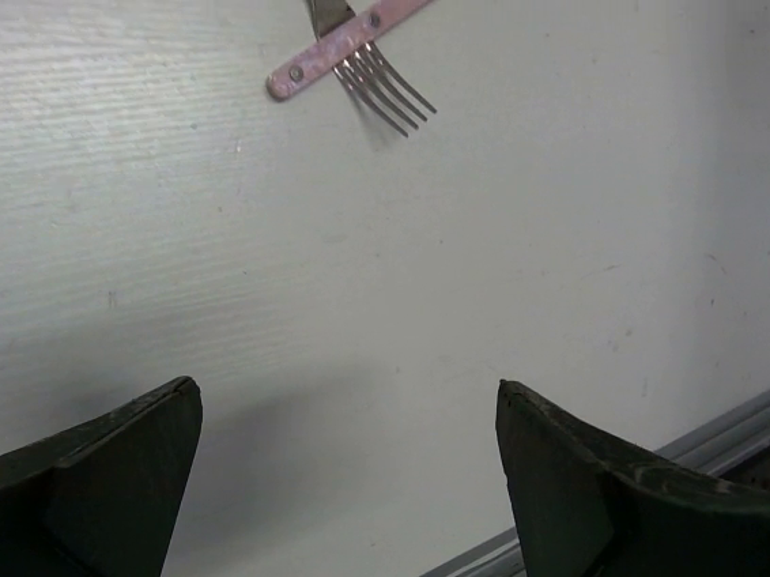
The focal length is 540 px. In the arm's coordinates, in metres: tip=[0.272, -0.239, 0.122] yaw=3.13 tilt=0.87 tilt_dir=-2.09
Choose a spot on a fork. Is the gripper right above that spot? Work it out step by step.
Fork: at (343, 51)
Going straight down, the gripper lands at: (236, 336)
Offset right in the picture: about 0.049 m
Offset up in the picture: about 0.126 m
Picture right, in the arm's axes = (cos(yaw), sin(yaw)) = (cos(3.13), sin(3.13)) = (-1.000, 0.012)
Picture up, in the arm's axes = (-sin(yaw), cos(yaw)) = (-0.012, -1.000)
Move = offset right * picture right + offset up * picture up = 0.049 * (-1.000, 0.012) + 0.126 * (-0.012, -1.000) = (-0.051, -0.125) m
Target = tip + move = (0.272, -0.239) + (-0.051, -0.125) = (0.221, -0.364) m
Distance to move = sqrt((-0.051)^2 + (-0.125)^2) = 0.135 m
Lined up (within 0.02 m)? 0.135 >= 0.02, so no
